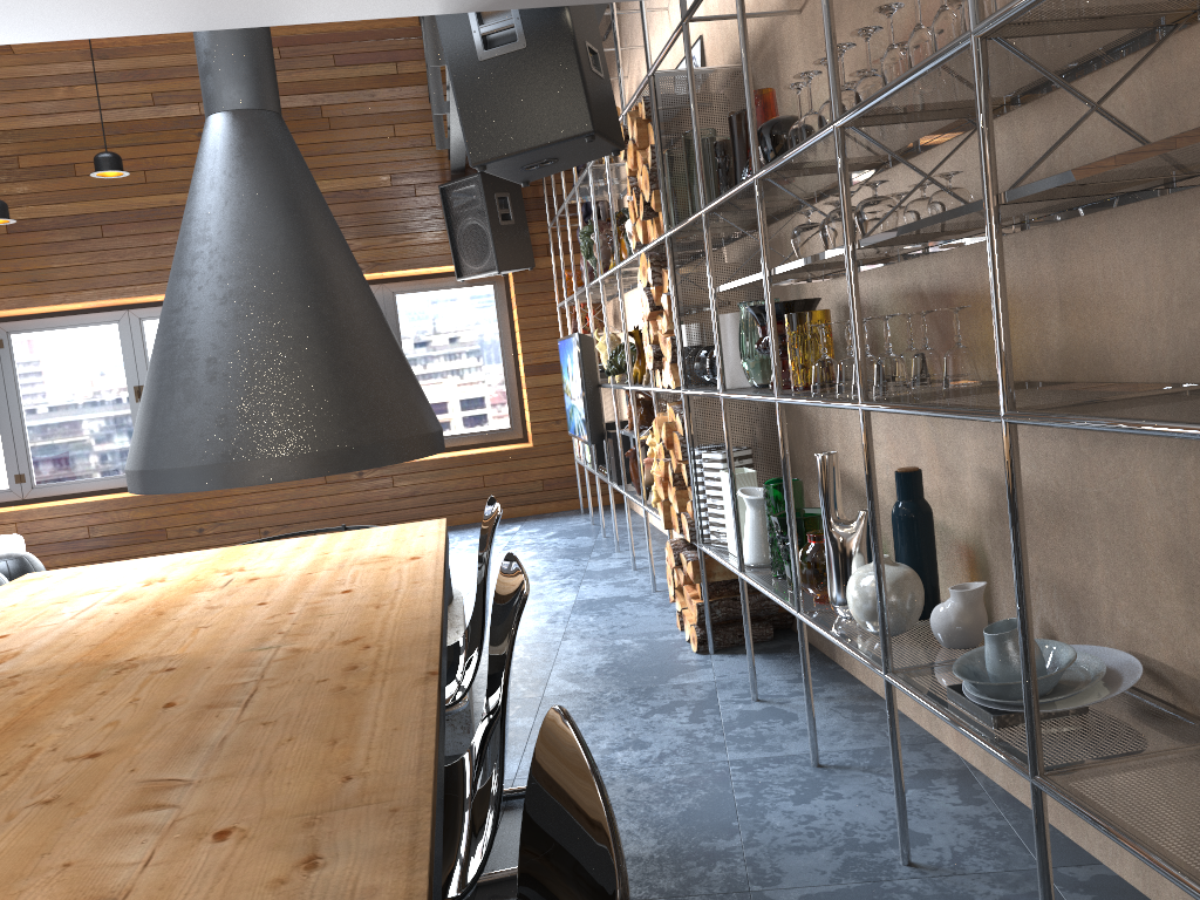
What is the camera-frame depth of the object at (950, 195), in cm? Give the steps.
Edges: (927, 207), (972, 195)
Physical size parallel to the image plane ~ 9.8 cm
Size in the image = sqrt((972 - 927)**2 + (207 - 195)**2) = 47 px
Focal length ~ 1040 px
Distance = focal length * physical size / size in the image = 1040 * 9.8 / 47 = 216.9 cm
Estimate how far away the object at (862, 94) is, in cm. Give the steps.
Edges: (871, 69), (859, 135)
Physical size parallel to the image plane ~ 16.1 cm
Size in the image = sqrt((871 - 859)**2 + (135 - 69)**2) = 67 px
Distance = focal length * physical size / size in the image = 1040 * 16.1 / 67 = 249.9 cm
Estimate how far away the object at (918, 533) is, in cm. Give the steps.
Edges: (907, 467), (921, 618)
Physical size parallel to the image plane ~ 37.6 cm
Size in the image = sqrt((921 - 907)**2 + (618 - 467)**2) = 152 px
Distance = focal length * physical size / size in the image = 1040 * 37.6 / 152 = 257.3 cm
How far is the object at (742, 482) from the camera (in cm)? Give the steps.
Edges: (726, 471), (734, 560)
Physical size parallel to the image plane ~ 30.6 cm
Size in the image = sqrt((734 - 726)**2 + (560 - 471)**2) = 89 px
Distance = focal length * physical size / size in the image = 1040 * 30.6 / 89 = 357.6 cm
